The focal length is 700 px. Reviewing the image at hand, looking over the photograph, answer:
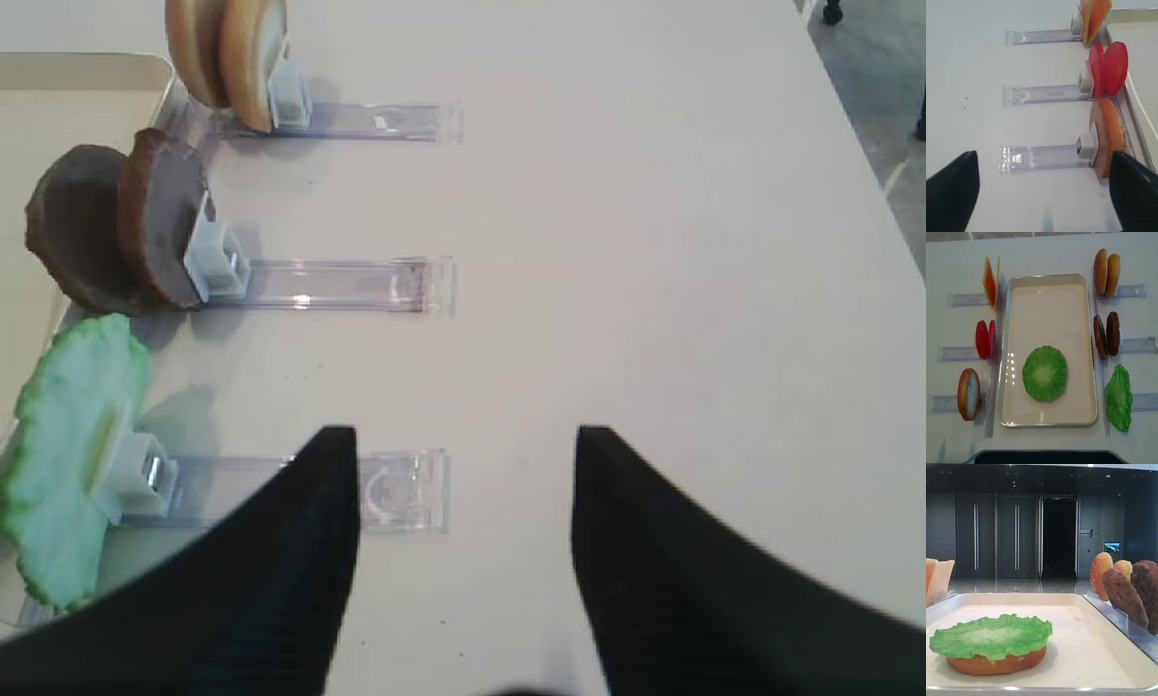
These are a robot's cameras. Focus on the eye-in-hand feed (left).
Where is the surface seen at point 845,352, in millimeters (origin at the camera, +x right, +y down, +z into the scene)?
(202, 14, 380)

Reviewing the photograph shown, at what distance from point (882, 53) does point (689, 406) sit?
1987 mm

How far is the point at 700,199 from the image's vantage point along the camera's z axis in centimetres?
45.0

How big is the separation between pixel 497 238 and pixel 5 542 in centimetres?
29.3

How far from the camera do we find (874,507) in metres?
0.33

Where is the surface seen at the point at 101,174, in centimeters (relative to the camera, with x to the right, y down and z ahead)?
(-18.1, -7.4, 35.1)

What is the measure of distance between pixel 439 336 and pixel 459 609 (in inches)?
5.64

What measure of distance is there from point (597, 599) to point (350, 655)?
218 millimetres

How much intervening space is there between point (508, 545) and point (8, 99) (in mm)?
474

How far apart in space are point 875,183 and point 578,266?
0.21 metres

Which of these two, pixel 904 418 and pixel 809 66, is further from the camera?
pixel 809 66

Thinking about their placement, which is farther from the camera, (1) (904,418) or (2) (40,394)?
(1) (904,418)

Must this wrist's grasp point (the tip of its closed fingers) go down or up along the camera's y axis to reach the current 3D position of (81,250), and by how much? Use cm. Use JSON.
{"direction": "up", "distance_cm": 6.0}

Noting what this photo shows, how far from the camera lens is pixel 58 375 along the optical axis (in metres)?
0.26

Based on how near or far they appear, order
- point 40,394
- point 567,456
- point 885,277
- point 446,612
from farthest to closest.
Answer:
point 885,277, point 567,456, point 446,612, point 40,394

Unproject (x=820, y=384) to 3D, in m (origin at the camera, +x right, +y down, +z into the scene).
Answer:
(0.182, 0.031, 0.368)

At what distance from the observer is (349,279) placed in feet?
1.35

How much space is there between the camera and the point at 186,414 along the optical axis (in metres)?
0.36

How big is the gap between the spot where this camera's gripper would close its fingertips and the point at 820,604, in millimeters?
65

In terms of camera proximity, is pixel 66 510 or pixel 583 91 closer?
pixel 66 510

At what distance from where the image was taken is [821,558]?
315mm

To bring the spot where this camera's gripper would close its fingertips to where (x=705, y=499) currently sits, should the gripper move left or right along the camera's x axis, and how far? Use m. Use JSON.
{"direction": "right", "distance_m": 0.111}

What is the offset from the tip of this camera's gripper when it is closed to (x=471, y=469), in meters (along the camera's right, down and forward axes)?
(0.003, 0.044, 0.218)

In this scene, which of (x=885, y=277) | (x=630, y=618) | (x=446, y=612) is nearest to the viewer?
(x=630, y=618)

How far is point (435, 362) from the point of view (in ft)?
1.24

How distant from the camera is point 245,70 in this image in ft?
1.38

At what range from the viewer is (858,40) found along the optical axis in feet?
6.35
